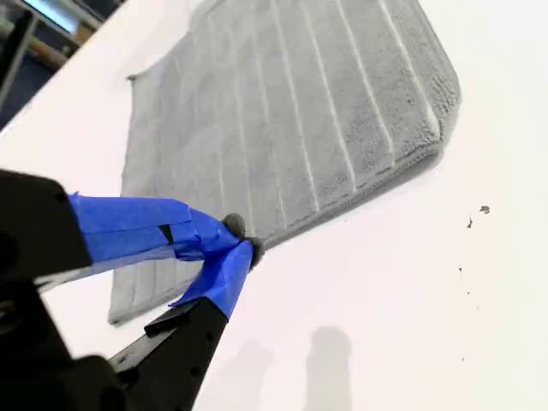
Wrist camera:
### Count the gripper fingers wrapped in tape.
There are two taped gripper fingers.

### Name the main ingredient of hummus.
Chickpeas

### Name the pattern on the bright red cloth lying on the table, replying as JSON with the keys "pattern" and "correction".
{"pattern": "stripes", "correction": "The cloth is grey, not bright red."}

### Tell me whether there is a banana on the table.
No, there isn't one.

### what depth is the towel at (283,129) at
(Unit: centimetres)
26.5

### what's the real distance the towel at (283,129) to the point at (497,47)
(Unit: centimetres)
13.0

